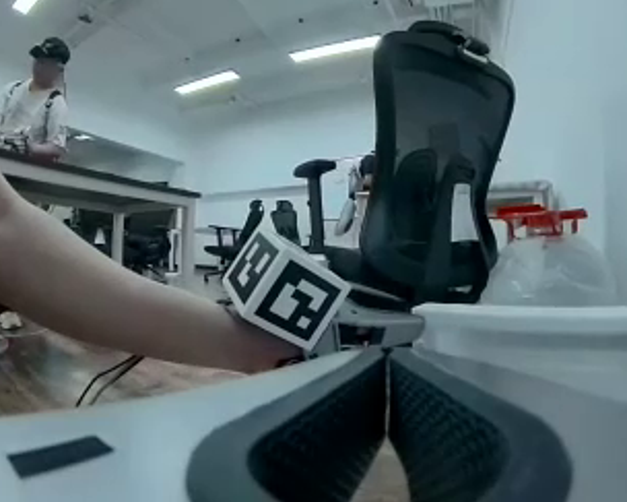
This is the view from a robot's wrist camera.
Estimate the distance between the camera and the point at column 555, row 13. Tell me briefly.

Around 0.82 m.

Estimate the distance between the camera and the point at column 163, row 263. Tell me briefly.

Around 2.97 m.

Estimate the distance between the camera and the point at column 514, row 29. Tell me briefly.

Around 1.56 m.

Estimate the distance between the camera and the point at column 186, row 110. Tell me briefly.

Around 5.82 m.

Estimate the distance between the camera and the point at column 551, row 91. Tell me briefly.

Around 1.10 m.

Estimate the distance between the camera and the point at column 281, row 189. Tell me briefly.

Around 5.15 m.

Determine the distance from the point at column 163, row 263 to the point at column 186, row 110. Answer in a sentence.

I'd say 4.17 m.

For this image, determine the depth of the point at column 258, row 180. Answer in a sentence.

The depth is 5.36 m.

